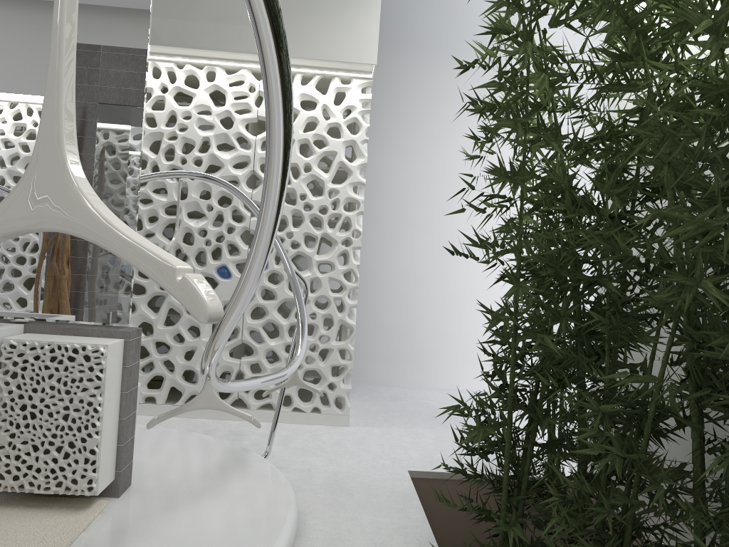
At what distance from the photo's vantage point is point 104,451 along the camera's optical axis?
3.01 m

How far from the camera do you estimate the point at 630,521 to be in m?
2.40

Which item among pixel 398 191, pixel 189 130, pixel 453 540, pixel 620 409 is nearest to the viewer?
pixel 620 409

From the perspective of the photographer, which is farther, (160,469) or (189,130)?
(189,130)

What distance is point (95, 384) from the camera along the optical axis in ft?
9.62

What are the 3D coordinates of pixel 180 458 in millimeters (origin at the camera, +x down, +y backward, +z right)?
(1147, -3921, -1143)

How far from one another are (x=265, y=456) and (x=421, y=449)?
1.35m

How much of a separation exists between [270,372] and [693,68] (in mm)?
4075

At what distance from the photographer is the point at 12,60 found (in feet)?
10.8

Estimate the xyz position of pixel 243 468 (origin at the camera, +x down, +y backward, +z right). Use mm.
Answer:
(1176, -3812, -729)

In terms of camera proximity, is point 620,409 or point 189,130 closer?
point 620,409

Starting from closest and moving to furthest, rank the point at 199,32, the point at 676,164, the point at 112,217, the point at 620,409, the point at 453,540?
the point at 112,217 < the point at 676,164 < the point at 620,409 < the point at 453,540 < the point at 199,32

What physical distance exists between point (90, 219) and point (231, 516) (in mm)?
2791

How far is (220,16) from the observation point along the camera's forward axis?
5.17 meters

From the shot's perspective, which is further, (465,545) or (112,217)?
(465,545)

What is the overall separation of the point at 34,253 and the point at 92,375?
32.3 inches

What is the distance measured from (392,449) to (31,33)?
370cm

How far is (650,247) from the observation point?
7.94 feet

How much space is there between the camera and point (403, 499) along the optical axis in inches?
153

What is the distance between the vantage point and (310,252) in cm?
562

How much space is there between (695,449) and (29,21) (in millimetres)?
3664

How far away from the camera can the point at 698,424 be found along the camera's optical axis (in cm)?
227

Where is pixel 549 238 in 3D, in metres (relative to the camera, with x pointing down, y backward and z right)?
(-0.16, -2.86, 0.84)
